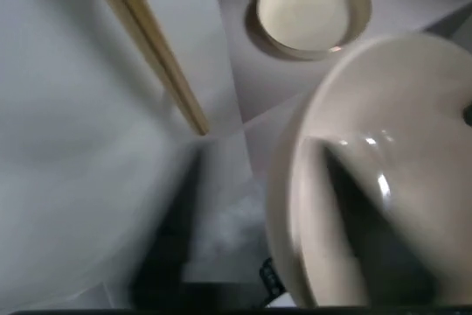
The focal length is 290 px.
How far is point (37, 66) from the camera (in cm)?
12.3
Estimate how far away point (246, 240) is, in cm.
72.5
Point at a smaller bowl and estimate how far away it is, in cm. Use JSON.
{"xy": [309, 26], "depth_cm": 38.3}
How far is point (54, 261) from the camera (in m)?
0.347
